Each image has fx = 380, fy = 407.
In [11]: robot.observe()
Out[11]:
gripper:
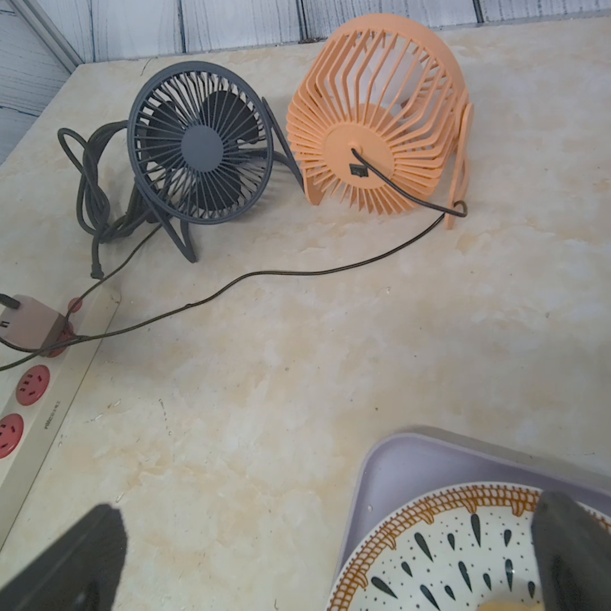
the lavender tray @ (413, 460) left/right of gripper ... Right.
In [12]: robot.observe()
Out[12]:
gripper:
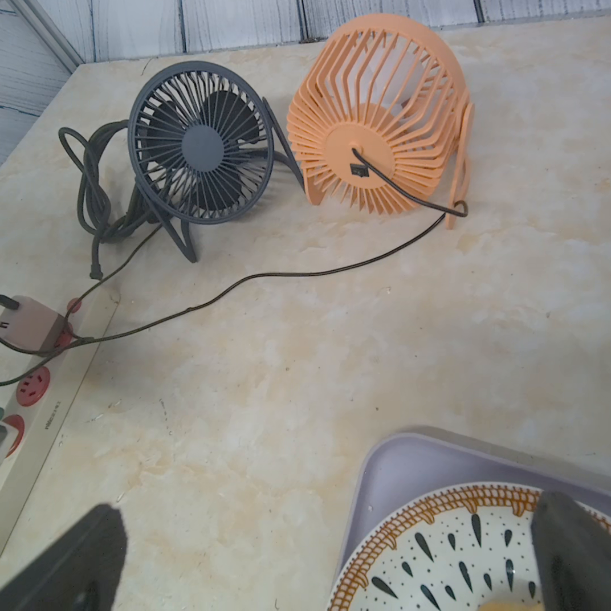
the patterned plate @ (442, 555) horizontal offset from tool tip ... 2.9 inches to the right.
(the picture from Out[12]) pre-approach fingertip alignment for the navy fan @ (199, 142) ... 4.0 inches to the left, 1.8 inches up.
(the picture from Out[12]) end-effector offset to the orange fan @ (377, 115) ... 1.9 inches to the right, 2.7 inches up, 10.0 inches forward.
